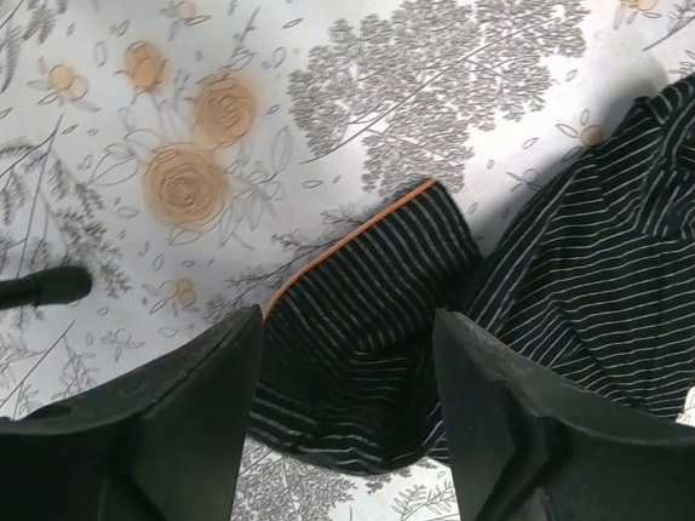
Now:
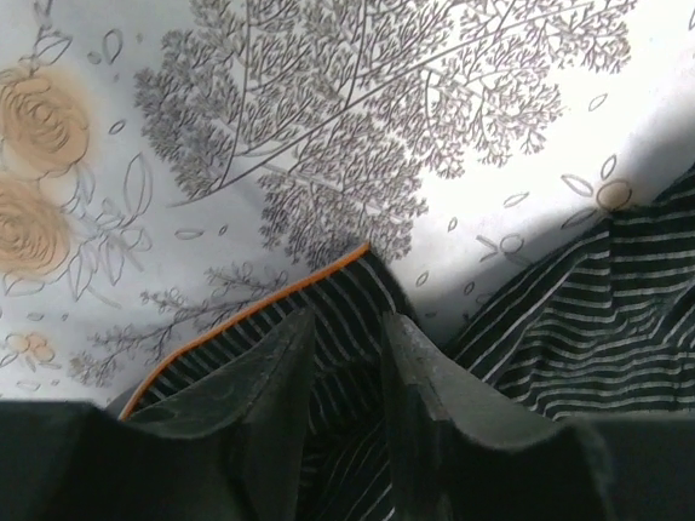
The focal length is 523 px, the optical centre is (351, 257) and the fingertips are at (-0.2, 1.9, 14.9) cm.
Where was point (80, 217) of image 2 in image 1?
[237, 176]
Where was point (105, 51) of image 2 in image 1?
[273, 60]
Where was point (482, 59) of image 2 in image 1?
[500, 53]
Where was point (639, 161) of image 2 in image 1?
[604, 112]
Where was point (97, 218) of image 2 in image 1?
[249, 176]
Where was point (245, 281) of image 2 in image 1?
[349, 219]
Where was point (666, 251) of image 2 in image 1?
[630, 152]
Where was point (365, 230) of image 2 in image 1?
[432, 172]
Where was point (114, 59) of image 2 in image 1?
[278, 65]
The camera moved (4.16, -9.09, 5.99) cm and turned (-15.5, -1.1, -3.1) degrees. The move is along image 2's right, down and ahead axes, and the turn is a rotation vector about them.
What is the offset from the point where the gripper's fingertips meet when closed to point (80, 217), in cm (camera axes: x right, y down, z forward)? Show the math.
In image 1: (237, 176)
Lens distortion: small
Without the rotation = (237, 176) rotated by (15.5, 1.1, 3.1) degrees = (247, 15)
Shift in y = 15 - 217 = -202 px
Pixels from centre = 15 - 257 = -242 px
Depth = (focal length * move down - pixels from centre * move ahead) / shift = (523 * (-9.09) - (-242) * 5.99) / (-202) = (-4754.07 - (-1449.58)) / (-202) = -3304.49 / (-202) = 16.4 cm
Right of the camera = (x - centre x) * depth / focal length = (80 - 351) * 16.4 / 523 = -8.5 cm
Down from the camera = (y - centre y) * depth / focal length = (217 - 257) * 16.4 / 523 = -1.3 cm
Offset = (right, down, depth) - fingertips = (-8.5, -1.3, 16.4) - (-0.2, 1.9, 14.9) = (-8.3, -3.2, 1.5) cm
Between the fingers? no
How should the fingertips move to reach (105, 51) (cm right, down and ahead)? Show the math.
In image 1: (273, 60)
Lens distortion: small
Without the rotation = (273, 60) rotated by (15.5, 1.1, 3.1) degrees = (288, -129)
Shift in x = 288 - 105 = 183 px
Pixels from centre = 288 - 351 = -63 px
Depth = (focal length * move right - pixels from centre * move ahead) / shift = (523 * 4.16 - (-63) * 5.99) / 183 = (2175.68 - (-377.37)) / 183 = 2553.05 / 183 = 14.0 cm
Right of the camera = (x - centre x) * depth / focal length = (105 - 351) * 14.0 / 523 = -6.6 cm
Down from the camera = (y - centre y) * depth / focal length = (51 - 257) * 14.0 / 523 = -5.5 cm
Offset = (right, down, depth) - fingertips = (-6.6, -5.5, 14.0) - (-0.2, 1.9, 14.9) = (-6.4, -7.4, -0.9) cm
Between the fingers? no
